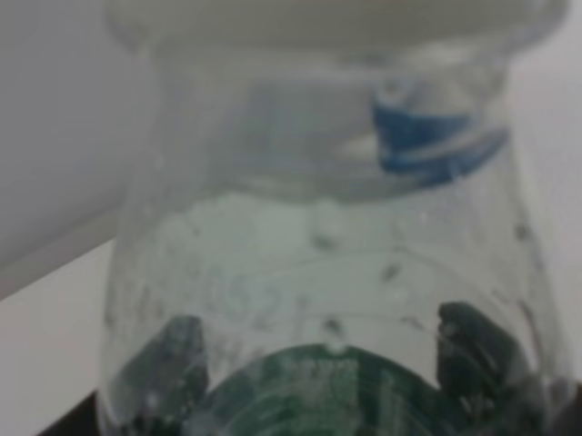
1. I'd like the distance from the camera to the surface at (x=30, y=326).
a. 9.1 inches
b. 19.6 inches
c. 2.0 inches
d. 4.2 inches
a. 9.1 inches
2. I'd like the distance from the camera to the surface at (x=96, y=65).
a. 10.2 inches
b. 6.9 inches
a. 10.2 inches
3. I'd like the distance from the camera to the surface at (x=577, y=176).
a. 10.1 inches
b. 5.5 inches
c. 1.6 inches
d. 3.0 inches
a. 10.1 inches
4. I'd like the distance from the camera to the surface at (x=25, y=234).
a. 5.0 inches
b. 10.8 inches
b. 10.8 inches
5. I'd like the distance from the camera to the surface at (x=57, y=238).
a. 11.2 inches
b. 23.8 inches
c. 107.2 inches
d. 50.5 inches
a. 11.2 inches
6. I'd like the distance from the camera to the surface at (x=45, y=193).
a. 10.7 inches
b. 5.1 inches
a. 10.7 inches
